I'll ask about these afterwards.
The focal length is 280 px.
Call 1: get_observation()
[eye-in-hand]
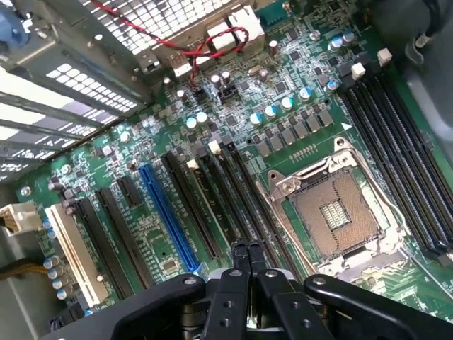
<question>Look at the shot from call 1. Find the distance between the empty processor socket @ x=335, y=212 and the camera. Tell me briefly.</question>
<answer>Roughly 21.1 cm.</answer>
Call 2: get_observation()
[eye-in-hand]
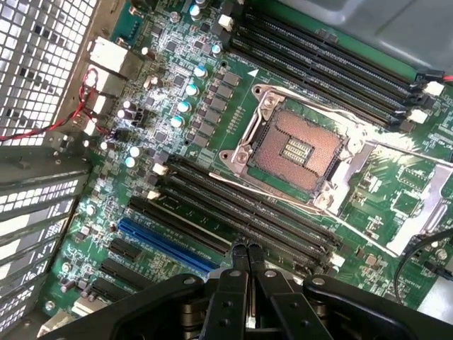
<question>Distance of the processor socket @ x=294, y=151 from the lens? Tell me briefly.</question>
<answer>Estimated at 21.3 cm.</answer>
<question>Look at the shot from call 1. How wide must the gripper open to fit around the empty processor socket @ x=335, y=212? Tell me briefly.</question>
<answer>About 4.9 cm.</answer>
